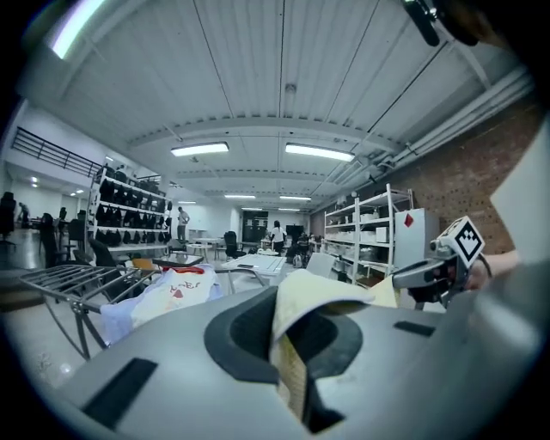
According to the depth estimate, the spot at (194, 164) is 3.18 m from the camera.
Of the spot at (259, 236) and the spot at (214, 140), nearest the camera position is the spot at (214, 140).
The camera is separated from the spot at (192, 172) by 3.64 m.
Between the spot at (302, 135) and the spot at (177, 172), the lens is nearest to the spot at (302, 135).
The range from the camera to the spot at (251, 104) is 1.47 m.
